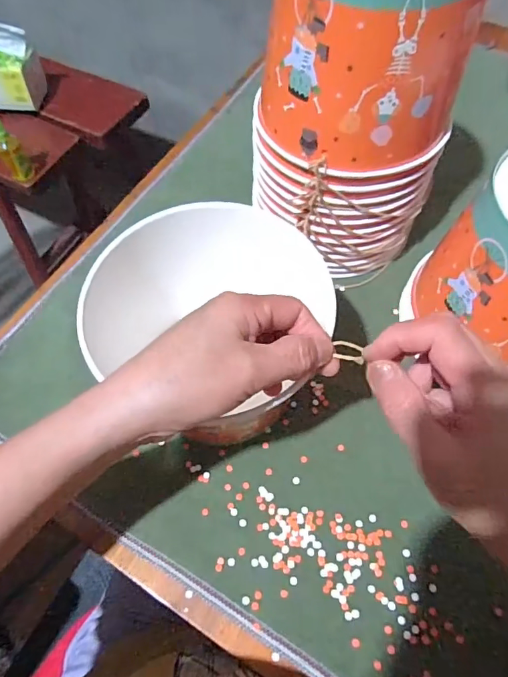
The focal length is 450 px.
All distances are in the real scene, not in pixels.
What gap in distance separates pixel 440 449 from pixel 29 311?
1.292ft

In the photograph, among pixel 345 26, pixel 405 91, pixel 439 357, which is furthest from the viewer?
pixel 405 91

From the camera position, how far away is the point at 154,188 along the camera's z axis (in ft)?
1.752

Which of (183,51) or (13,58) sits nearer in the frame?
(13,58)

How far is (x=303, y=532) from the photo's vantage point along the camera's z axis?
35.1cm

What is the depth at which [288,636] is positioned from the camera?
1.047ft

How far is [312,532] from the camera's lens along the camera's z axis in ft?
1.153

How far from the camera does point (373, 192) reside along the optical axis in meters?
0.372

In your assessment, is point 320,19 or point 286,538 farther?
point 286,538

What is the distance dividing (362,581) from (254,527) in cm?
8.8

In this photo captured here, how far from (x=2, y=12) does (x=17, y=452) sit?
1583mm

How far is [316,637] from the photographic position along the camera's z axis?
0.318m

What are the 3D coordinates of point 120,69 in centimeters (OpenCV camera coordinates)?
(-35.5, -71.3, 118.4)

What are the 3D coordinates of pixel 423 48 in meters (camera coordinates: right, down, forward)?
(0.105, -0.181, 0.286)

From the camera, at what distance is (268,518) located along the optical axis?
0.356 metres

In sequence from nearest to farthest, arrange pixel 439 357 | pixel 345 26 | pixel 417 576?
pixel 439 357
pixel 345 26
pixel 417 576

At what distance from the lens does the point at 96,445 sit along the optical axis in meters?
0.210

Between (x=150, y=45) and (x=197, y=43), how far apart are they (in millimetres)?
131

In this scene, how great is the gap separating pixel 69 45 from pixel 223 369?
134.9 centimetres

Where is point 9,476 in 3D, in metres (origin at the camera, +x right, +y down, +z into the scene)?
(-0.119, 0.068, 0.214)

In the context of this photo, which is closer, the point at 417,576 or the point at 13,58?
the point at 417,576

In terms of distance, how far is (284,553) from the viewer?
1.129ft

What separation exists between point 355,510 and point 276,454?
7.6 centimetres
